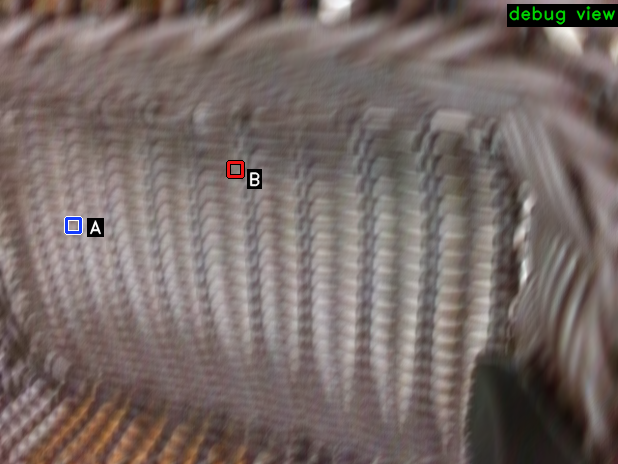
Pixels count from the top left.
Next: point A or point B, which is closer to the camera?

point B

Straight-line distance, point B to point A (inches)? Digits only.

3.3

